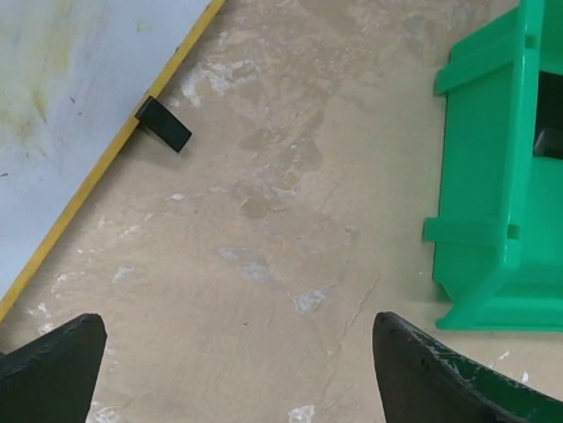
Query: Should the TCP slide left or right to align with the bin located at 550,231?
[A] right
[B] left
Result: [A]
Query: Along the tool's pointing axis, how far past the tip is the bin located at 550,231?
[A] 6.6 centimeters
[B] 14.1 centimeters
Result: [B]
